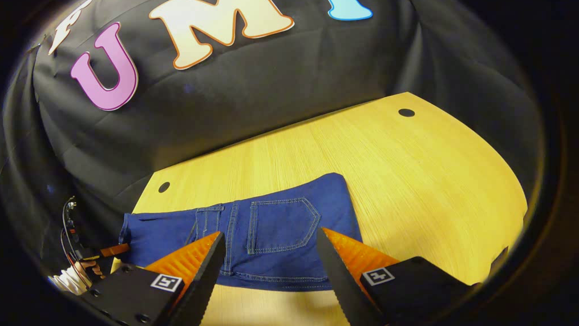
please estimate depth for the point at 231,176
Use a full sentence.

Measured from the camera, the point at 231,176 is 19.6 in away.

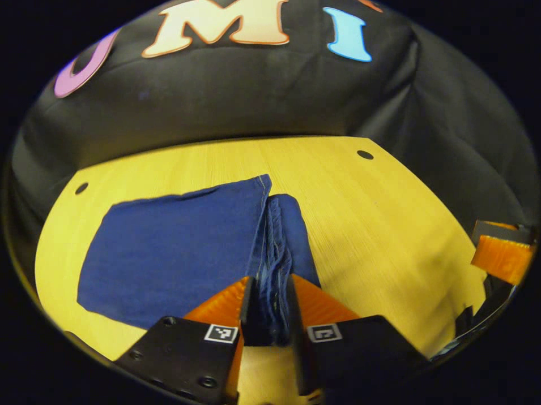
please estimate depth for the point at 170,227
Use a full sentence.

Measured from the camera, the point at 170,227 is 8.2 in away.

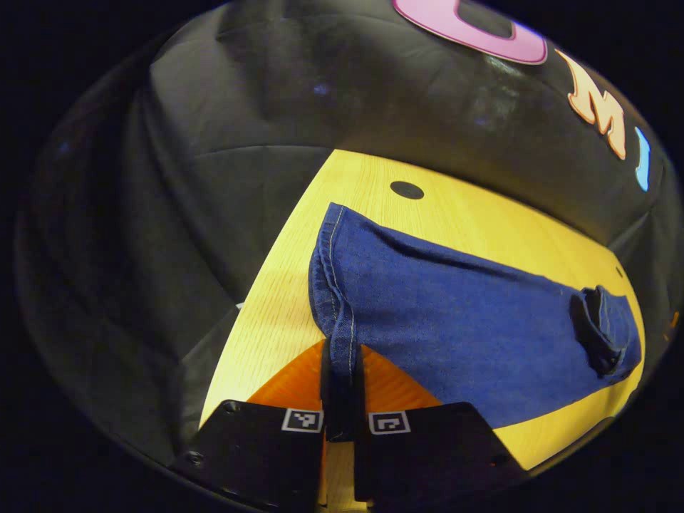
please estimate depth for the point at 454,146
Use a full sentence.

Measured from the camera, the point at 454,146 is 13.4 in away.

